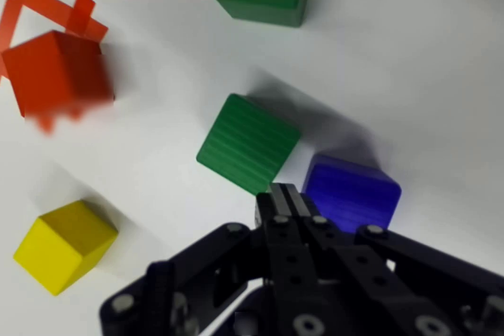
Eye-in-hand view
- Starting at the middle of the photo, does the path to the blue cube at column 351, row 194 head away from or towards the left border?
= away from
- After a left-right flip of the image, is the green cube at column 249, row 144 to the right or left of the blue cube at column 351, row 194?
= right
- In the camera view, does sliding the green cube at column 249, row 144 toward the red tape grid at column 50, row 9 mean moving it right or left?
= left
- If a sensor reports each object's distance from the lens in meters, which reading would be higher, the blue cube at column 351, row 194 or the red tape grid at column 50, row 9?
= the red tape grid
